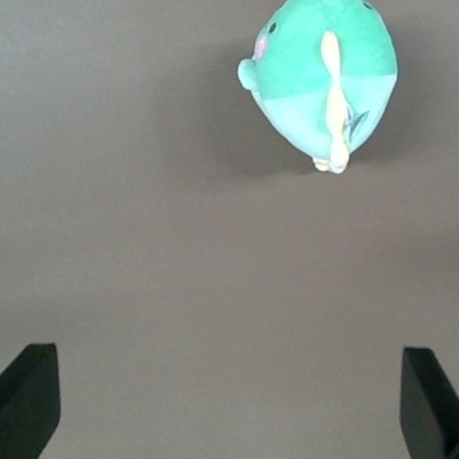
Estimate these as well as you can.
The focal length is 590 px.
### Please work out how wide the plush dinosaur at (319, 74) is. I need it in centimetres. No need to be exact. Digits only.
11

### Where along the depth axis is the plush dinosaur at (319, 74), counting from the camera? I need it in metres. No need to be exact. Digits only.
0.40

